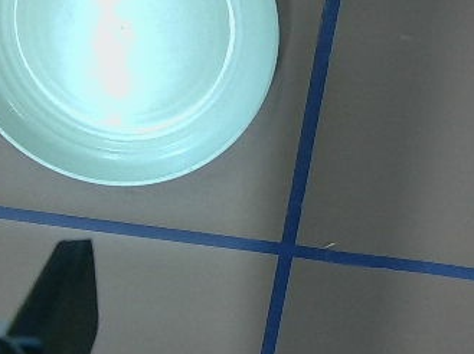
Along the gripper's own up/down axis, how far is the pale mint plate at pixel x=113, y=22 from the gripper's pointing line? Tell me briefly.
The pale mint plate is 2.5 centimetres up.
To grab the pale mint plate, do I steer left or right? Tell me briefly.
From what I can see, left.
